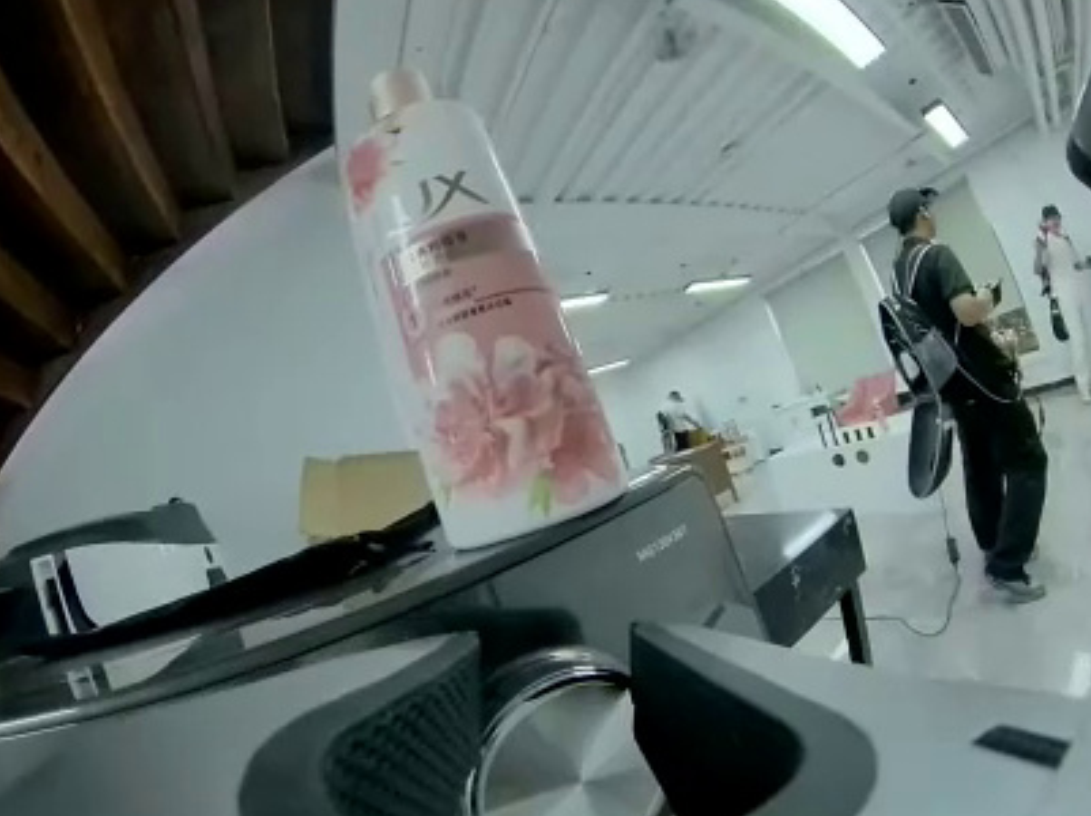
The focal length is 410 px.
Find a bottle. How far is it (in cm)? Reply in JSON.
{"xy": [493, 387], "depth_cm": 13.6}
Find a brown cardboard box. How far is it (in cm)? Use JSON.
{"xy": [349, 493], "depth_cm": 85.3}
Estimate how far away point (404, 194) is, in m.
0.142
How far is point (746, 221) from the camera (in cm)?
369.0
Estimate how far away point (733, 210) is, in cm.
341.8
